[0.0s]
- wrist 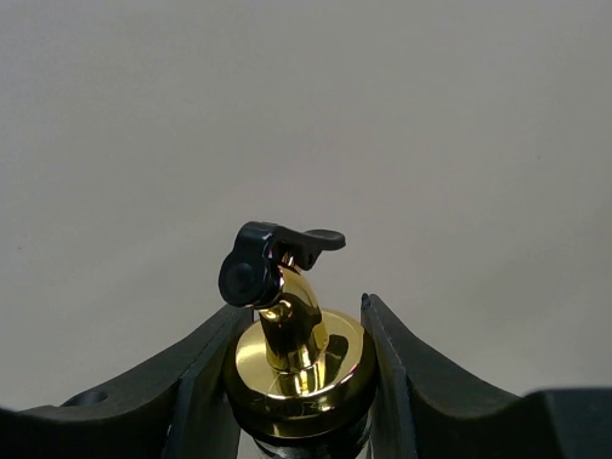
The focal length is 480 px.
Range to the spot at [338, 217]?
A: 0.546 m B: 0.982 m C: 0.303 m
C: 0.303 m
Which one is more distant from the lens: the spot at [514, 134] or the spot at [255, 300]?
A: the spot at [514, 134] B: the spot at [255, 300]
A: the spot at [514, 134]
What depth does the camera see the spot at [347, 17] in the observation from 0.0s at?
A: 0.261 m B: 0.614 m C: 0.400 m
A: 0.261 m
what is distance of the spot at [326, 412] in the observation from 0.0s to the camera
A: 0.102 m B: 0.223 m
A: 0.102 m
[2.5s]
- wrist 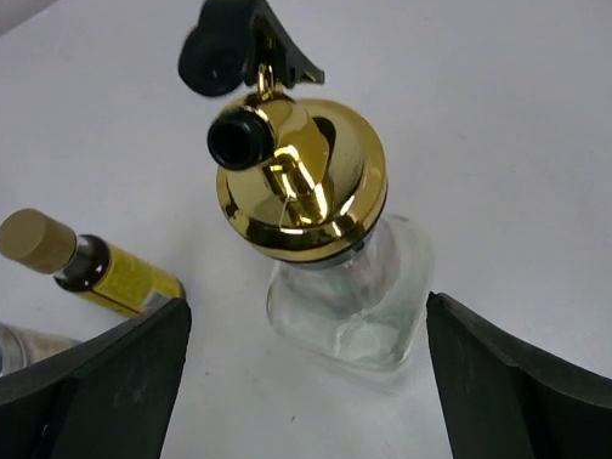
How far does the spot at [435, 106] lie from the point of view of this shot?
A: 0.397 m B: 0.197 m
A: 0.397 m
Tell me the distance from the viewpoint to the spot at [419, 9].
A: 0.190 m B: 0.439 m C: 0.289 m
B: 0.439 m
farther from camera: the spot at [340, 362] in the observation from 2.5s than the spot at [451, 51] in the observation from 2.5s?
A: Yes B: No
B: No
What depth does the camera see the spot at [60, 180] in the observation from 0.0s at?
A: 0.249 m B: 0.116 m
A: 0.249 m
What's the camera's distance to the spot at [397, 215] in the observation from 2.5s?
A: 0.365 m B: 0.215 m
A: 0.365 m
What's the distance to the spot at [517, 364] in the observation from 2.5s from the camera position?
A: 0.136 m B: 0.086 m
B: 0.086 m
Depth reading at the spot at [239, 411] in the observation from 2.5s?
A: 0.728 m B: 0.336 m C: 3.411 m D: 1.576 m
B: 0.336 m
